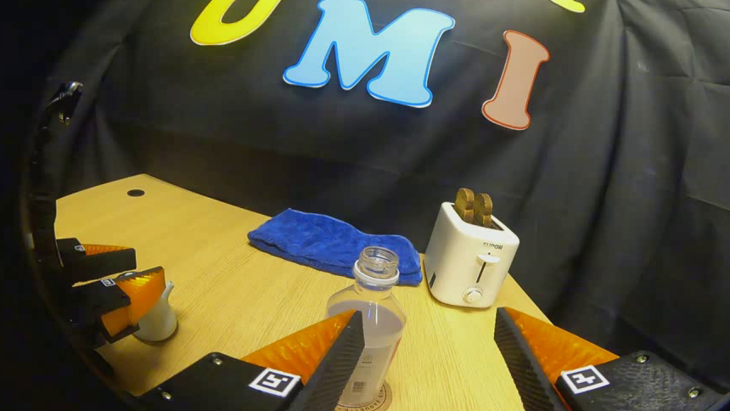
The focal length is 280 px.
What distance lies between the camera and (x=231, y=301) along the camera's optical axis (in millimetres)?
331

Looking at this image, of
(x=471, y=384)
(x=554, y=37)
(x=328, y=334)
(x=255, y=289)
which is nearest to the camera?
(x=328, y=334)

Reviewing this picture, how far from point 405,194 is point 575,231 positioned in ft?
1.605

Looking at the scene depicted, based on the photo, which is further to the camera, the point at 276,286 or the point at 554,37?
the point at 554,37

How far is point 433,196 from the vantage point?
587 millimetres

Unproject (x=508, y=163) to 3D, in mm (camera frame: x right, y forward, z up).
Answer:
(330, 558, 113)

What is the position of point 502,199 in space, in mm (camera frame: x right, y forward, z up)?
(322, 578, 14)

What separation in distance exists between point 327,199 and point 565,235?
2.067ft

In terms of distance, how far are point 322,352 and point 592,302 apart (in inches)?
29.89

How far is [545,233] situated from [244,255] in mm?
697

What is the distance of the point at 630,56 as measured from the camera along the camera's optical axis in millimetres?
406

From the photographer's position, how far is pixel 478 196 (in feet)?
1.491

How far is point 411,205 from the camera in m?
0.595

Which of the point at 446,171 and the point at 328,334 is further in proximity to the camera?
the point at 446,171

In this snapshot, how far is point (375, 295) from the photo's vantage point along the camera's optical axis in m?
0.167

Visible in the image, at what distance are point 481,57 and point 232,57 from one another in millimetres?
626

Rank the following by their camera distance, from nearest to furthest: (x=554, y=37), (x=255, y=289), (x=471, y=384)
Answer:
(x=471, y=384) < (x=255, y=289) < (x=554, y=37)

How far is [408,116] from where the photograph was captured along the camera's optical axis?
54.3 cm

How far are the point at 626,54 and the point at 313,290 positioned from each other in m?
1.157

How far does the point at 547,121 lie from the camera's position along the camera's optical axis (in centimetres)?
52.5

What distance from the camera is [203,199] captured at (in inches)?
24.30

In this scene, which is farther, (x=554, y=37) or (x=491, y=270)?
(x=554, y=37)

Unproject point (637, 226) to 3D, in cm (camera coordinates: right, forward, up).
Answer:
(67.0, 41.3, -6.8)
